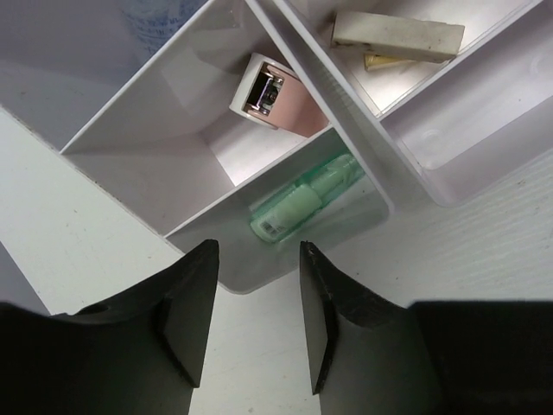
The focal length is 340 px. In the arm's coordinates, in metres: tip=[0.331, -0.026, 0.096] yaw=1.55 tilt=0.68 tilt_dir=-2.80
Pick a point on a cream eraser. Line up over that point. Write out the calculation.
Cream eraser: at (413, 39)
Where the gripper would land: (292, 212)
Error right in the image ≈ 0.059 m
Error up in the image ≈ 0.088 m
Image right, in the arm's axes = (cos(yaw), sin(yaw)) = (cos(1.55), sin(1.55)) = (0.021, 1.000)
Image up, in the arm's axes = (-sin(yaw), cos(yaw)) = (-1.000, 0.021)
Move = error right × image right + error up × image up = 0.059 × (0.021, 1.000) + 0.088 × (-1.000, 0.021) = (-0.087, 0.061) m
Target = tip + move = (0.331, -0.026) + (-0.087, 0.061) = (0.244, 0.035) m
Distance to move = √((-0.087)² + 0.061²) = 0.106 m
Already lined up (within 0.02 m)? 0.106 ≥ 0.02, so no
